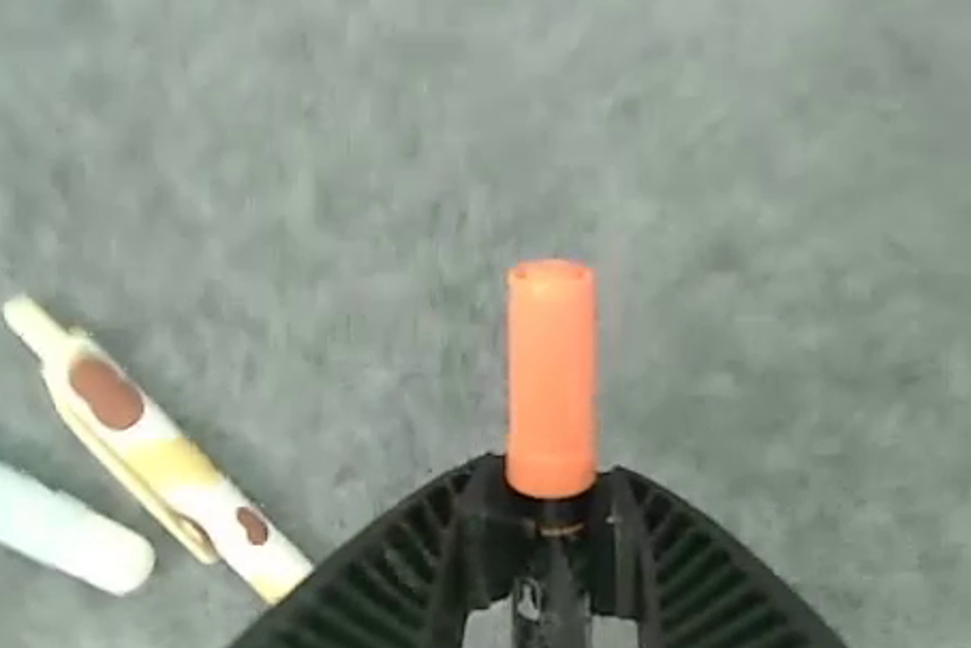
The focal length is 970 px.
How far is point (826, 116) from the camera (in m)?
0.237
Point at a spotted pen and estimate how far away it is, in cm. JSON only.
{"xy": [157, 456], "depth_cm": 19.8}
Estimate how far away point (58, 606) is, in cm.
19.8
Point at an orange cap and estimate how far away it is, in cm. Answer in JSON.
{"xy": [552, 375], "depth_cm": 12.2}
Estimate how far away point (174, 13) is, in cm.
19.5
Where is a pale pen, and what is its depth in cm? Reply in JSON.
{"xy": [26, 510], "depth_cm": 19.1}
